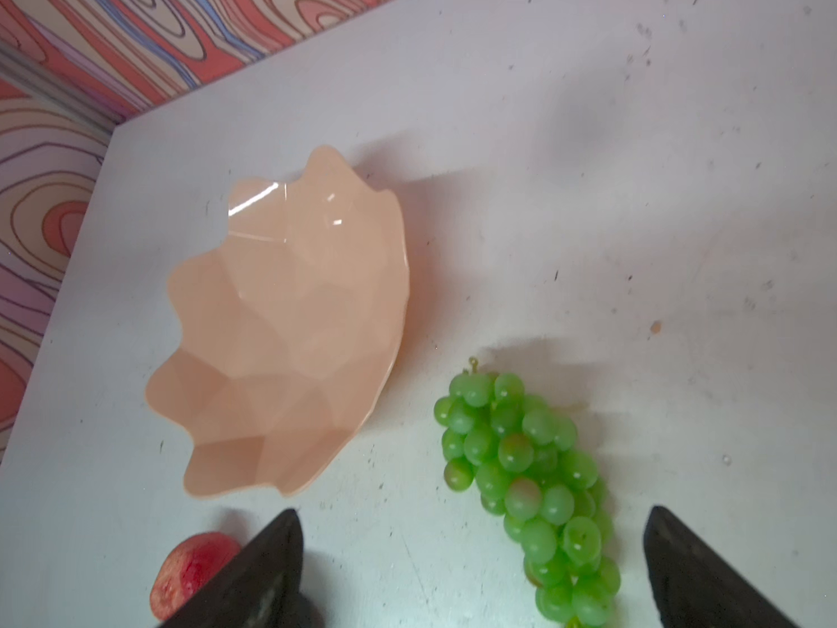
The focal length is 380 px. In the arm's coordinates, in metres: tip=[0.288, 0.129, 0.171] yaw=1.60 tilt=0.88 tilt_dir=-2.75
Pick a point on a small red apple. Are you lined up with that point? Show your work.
Small red apple: at (206, 551)
Where the gripper would land if lowered straight down: (551, 491)
Error right in the picture ≈ -0.273 m
Error up in the picture ≈ -0.049 m
Picture right, in the arm's axes = (cos(yaw), sin(yaw)) = (cos(1.60), sin(1.60)) = (-0.029, 1.000)
Picture up, in the arm's axes = (-sin(yaw), cos(yaw)) = (-1.000, -0.029)
Move = error right * picture right + error up * picture up = -0.273 * (-0.029, 1.000) + (-0.049) * (-1.000, -0.029) = (0.057, -0.272) m
New position = tip + move = (0.288, 0.129) + (0.057, -0.272) = (0.345, -0.143) m
Length of the move = sqrt(0.057^2 + (-0.272)^2) = 0.278 m
Lined up (within 0.02 m)? 0.278 >= 0.02, so no
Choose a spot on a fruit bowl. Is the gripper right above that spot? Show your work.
Fruit bowl: at (288, 304)
Where the gripper would land if lowered straight down: (551, 491)
Error right in the picture ≈ -0.245 m
Error up in the picture ≈ 0.142 m
Picture right, in the arm's axes = (cos(yaw), sin(yaw)) = (cos(1.60), sin(1.60)) = (-0.029, 1.000)
Picture up, in the arm's axes = (-sin(yaw), cos(yaw)) = (-1.000, -0.029)
Move = error right * picture right + error up * picture up = -0.245 * (-0.029, 1.000) + 0.142 * (-1.000, -0.029) = (-0.135, -0.249) m
New position = tip + move = (0.288, 0.129) + (-0.135, -0.249) = (0.153, -0.120) m
Length of the move = sqrt((-0.135)^2 + (-0.249)^2) = 0.283 m
Lined up (within 0.02 m)? 0.283 >= 0.02, so no
